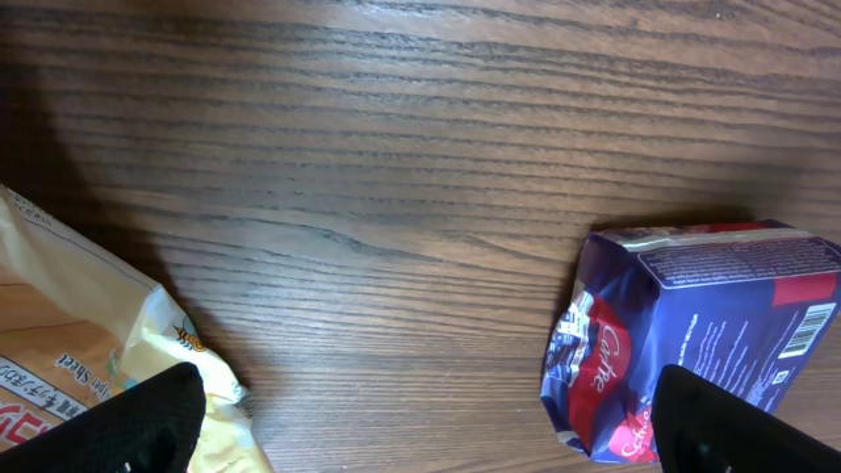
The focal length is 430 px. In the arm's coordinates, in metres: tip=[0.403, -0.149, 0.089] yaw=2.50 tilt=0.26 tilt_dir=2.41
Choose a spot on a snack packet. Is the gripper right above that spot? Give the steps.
Snack packet: pixel (97, 330)
Going straight down, the gripper lands at: (359, 213)
Error right in the image ≈ -0.087 m
Error up in the image ≈ -0.012 m
Image right, in the arm's axes = (cos(yaw), sin(yaw)) = (cos(2.50), sin(2.50)) = (-0.801, 0.598)
Image up, in the arm's axes = (-sin(yaw), cos(yaw)) = (-0.598, -0.801)
Move = error right × image right + error up × image up = -0.087 × (-0.801, 0.598) + (-0.012) × (-0.598, -0.801) = (0.077, -0.042) m
Goal = tip + move = (0.403, -0.149) + (0.077, -0.042) = (0.480, -0.191) m
Distance to move = √(0.077² + (-0.042)²) = 0.088 m
Lined up (within 0.02 m)? 0.088 ≥ 0.02, so no
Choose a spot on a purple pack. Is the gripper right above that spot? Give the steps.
Purple pack: pixel (707, 297)
Going straight down, the gripper lands at: (359, 213)
Error right in the image ≈ 0.137 m
Error up in the image ≈ -0.030 m
Image right, in the arm's axes = (cos(yaw), sin(yaw)) = (cos(2.50), sin(2.50)) = (-0.801, 0.598)
Image up, in the arm's axes = (-sin(yaw), cos(yaw)) = (-0.598, -0.801)
Move = error right × image right + error up × image up = 0.137 × (-0.801, 0.598) + (-0.030) × (-0.598, -0.801) = (-0.092, 0.106) m
Goal = tip + move = (0.403, -0.149) + (-0.092, 0.106) = (0.311, -0.043) m
Distance to move = √((-0.092)² + 0.106²) = 0.140 m
Lined up (within 0.02 m)? 0.140 ≥ 0.02, so no
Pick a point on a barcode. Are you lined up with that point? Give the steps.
Barcode: pixel (819, 313)
Going straight down, the gripper lands at: (359, 213)
Error right in the image ≈ 0.207 m
Error up in the image ≈ -0.050 m
Image right, in the arm's axes = (cos(yaw), sin(yaw)) = (cos(2.50), sin(2.50)) = (-0.801, 0.598)
Image up, in the arm's axes = (-sin(yaw), cos(yaw)) = (-0.598, -0.801)
Move = error right × image right + error up × image up = 0.207 × (-0.801, 0.598) + (-0.050) × (-0.598, -0.801) = (-0.136, 0.164) m
Goal = tip + move = (0.403, -0.149) + (-0.136, 0.164) = (0.267, 0.015) m
Distance to move = √((-0.136)² + 0.164²) = 0.213 m
Lined up (within 0.02 m)? 0.213 ≥ 0.02, so no
